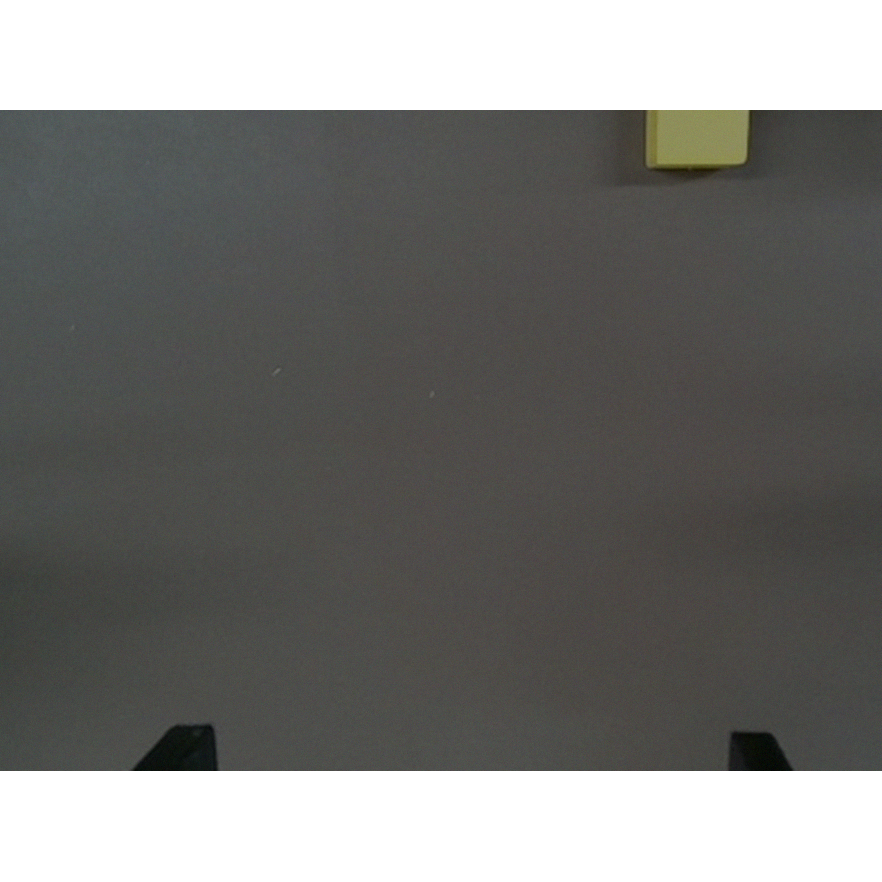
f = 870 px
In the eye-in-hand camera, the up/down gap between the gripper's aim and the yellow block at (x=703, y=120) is nineteen centimetres up.
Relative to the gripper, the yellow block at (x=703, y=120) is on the right.
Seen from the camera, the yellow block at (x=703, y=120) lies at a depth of forty-seven centimetres.
